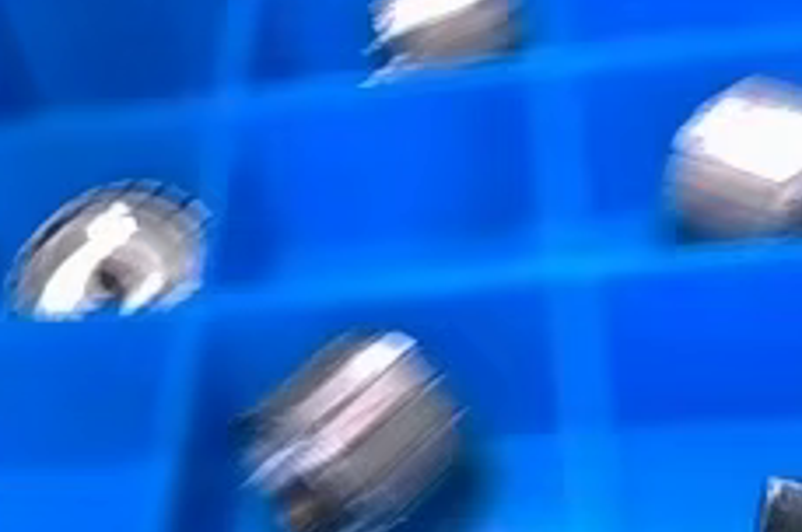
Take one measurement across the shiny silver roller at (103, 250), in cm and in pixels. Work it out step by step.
Real size: about 2.8 cm
Edges: (22, 250), (201, 250)
Size in the image = 201 - 22 = 179 px
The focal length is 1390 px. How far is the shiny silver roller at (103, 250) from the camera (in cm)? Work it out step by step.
Depth = focal length * real size / size in the image = 1390 * 2.8 / 179 = 21.7 cm
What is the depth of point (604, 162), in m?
0.22
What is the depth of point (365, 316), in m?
0.19
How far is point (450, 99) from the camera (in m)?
0.22
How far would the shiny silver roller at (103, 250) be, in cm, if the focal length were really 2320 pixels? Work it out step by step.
Depth = focal length * real size / size in the image = 2320 * 2.8 / 179 = 36.3 cm
